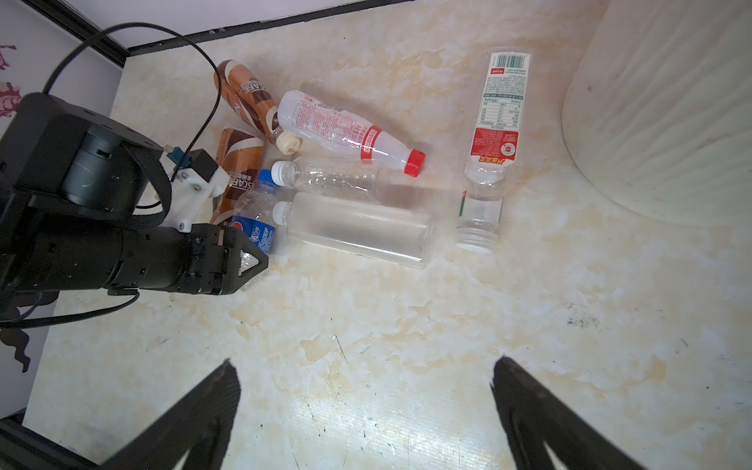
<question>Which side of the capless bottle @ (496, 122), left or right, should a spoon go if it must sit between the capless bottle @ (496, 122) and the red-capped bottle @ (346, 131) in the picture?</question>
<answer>Left.</answer>
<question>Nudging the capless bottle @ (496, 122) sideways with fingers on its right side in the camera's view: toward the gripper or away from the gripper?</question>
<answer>Toward the gripper.</answer>
